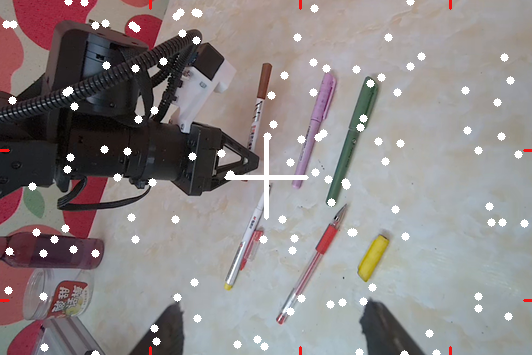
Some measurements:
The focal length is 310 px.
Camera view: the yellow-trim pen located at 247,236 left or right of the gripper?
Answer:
Left.
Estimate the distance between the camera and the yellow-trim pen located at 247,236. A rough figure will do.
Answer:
39 centimeters.
